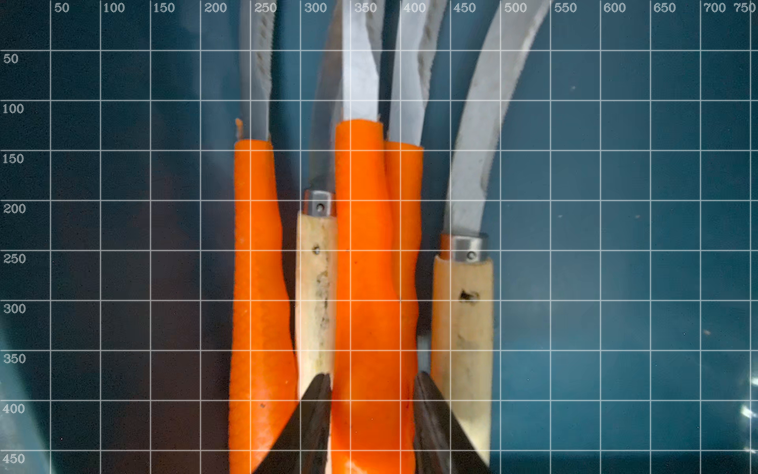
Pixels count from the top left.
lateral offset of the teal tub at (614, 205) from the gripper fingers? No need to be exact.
right 89 millimetres
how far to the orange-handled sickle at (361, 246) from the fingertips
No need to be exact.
49 millimetres
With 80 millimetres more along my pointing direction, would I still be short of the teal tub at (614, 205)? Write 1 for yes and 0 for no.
0
